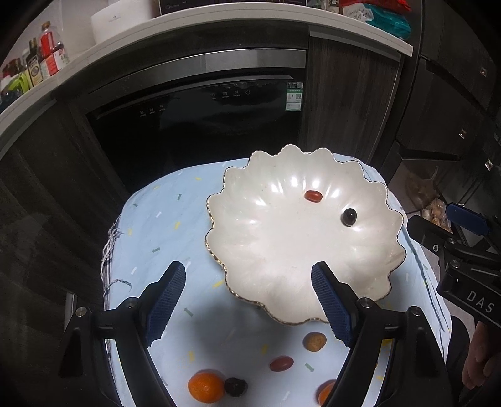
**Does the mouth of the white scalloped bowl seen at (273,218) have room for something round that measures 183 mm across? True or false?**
true

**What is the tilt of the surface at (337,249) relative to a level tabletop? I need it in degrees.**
3

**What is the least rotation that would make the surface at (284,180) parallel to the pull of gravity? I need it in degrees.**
47

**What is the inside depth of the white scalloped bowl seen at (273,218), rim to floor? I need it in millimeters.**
59

